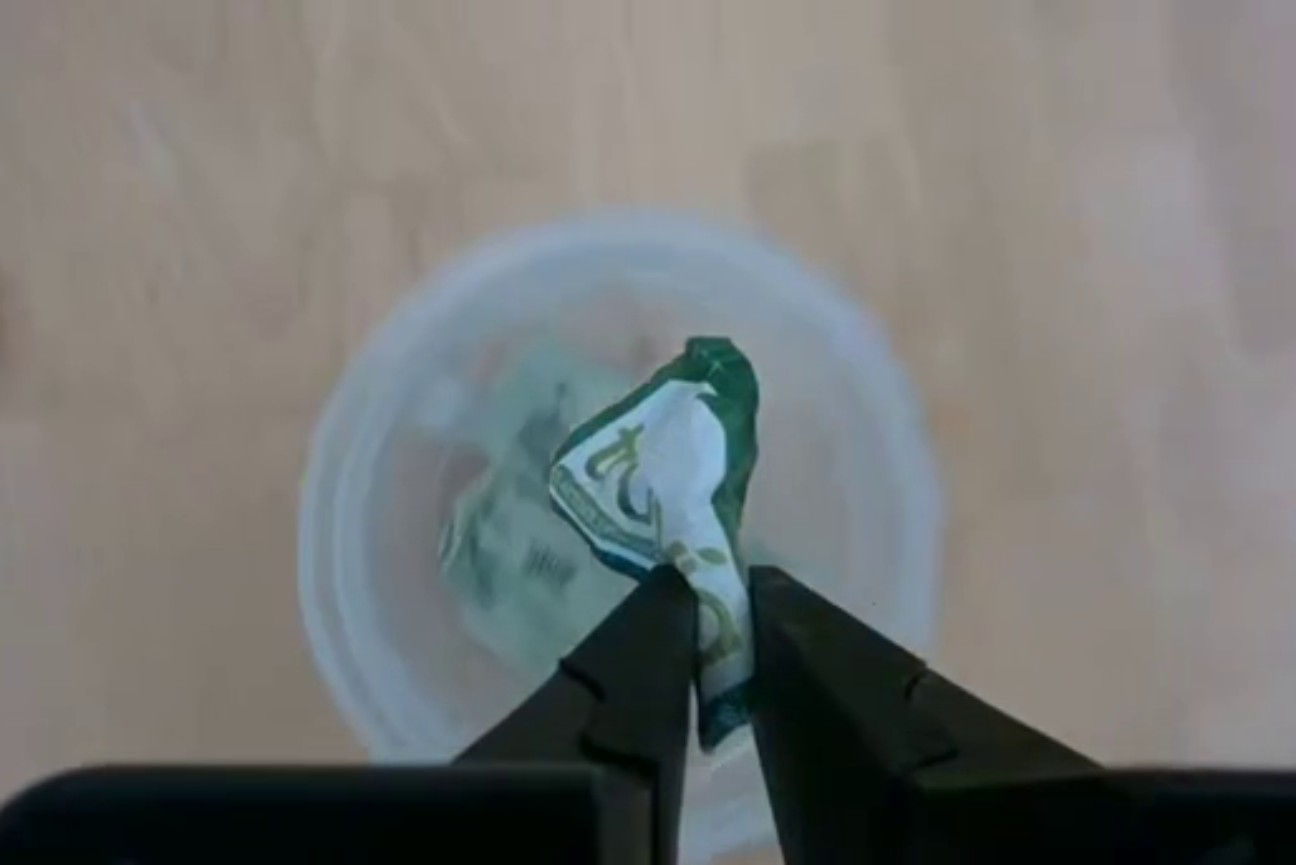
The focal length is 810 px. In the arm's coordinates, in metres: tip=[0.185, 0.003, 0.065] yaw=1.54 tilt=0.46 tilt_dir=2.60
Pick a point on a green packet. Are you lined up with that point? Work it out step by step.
Green packet: at (649, 475)
Spot straight below the gripper: (604, 555)
Error right in the image ≈ -0.009 m (measured parallel to the ground, though from here the point appears right of the landing spot)
Error up in the image ≈ 0.016 m
Image right, in the arm's axes = (cos(yaw), sin(yaw)) = (cos(1.54), sin(1.54)) = (0.031, 1.000)
Image up, in the arm's axes = (-sin(yaw), cos(yaw)) = (-1.000, 0.031)
Move = error right × image right + error up × image up = -0.009 × (0.031, 1.000) + 0.016 × (-1.000, 0.031) = (-0.016, -0.009) m
New position = tip + move = (0.185, 0.003) + (-0.016, -0.009) = (0.169, -0.006) m
Length of the move = √((-0.016)² + (-0.009)²) = 0.018 m
Lined up (within 0.02 m)? 0.018 < 0.02, so yes
